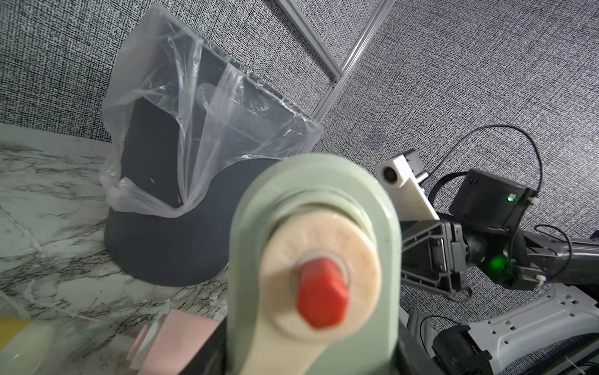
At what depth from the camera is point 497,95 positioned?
605 mm

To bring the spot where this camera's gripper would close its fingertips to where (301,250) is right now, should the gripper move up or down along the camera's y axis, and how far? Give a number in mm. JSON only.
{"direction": "up", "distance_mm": 35}

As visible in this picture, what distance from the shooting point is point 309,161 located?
2.76 inches

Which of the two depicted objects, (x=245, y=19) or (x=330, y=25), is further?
(x=330, y=25)

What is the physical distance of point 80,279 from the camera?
0.238m

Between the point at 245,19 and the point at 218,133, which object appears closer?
the point at 218,133

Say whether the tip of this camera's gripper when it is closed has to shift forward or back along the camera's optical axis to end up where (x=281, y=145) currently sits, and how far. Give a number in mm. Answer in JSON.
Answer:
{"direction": "forward", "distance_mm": 126}

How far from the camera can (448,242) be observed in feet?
0.665

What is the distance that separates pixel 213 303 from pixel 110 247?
150mm

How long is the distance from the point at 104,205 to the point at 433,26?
0.980m

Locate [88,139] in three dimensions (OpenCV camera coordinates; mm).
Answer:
(-424, -95, 407)

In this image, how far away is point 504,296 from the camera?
58.0 cm

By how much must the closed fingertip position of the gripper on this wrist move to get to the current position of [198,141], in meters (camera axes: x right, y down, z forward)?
(-0.098, -0.093, 0.095)

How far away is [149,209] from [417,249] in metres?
0.277

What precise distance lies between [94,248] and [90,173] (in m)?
0.154

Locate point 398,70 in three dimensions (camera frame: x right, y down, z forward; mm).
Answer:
(330, -404, 745)

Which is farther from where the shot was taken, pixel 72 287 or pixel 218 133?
pixel 72 287

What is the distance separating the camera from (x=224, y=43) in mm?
518

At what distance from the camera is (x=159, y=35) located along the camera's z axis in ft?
0.566

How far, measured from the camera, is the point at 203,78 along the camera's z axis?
0.176m

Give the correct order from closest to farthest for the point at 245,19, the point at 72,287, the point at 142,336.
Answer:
the point at 142,336 < the point at 72,287 < the point at 245,19

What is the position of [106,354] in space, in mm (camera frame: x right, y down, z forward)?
(-197, 150, 205)

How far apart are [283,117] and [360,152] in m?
0.649

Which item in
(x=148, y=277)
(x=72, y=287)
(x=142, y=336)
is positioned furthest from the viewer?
(x=148, y=277)

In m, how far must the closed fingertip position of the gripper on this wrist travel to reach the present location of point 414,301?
0.761

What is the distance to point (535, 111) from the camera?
56.3cm

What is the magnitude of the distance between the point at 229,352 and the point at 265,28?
2.219 ft
